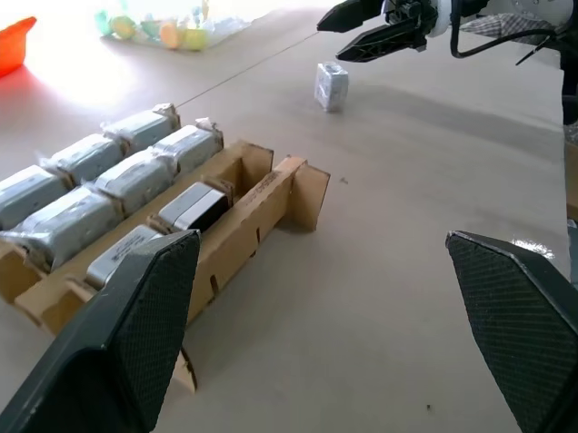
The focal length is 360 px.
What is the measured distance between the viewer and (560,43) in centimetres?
32.3

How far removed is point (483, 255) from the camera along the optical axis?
3.25 inches

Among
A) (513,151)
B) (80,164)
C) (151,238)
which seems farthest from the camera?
(513,151)

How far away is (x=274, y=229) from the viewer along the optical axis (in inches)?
10.13

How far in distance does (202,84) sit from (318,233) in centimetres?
28.2

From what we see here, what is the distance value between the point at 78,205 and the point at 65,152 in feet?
0.205

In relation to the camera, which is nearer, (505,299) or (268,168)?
(505,299)

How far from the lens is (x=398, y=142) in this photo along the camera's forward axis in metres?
0.353

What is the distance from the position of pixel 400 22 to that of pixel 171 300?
330 millimetres

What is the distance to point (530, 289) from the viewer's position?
67 millimetres

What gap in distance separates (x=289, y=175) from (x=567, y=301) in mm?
192

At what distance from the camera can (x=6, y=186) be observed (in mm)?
206

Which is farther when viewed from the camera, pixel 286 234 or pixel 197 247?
pixel 286 234

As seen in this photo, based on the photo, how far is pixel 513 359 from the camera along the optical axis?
72mm

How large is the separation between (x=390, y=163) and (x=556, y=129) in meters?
0.218

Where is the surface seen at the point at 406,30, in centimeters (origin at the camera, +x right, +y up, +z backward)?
(10.5, 16.6, -31.6)

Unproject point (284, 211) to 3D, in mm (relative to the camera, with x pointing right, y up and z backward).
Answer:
(-3, 4, -256)

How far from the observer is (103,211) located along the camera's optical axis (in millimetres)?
198

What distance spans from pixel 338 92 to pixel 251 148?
0.586ft

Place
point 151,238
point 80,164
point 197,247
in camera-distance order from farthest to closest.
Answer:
point 80,164 > point 151,238 > point 197,247

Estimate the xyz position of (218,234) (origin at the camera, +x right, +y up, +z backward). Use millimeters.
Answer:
(-39, -10, -202)

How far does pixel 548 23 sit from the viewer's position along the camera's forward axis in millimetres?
320

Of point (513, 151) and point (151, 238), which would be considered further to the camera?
point (513, 151)
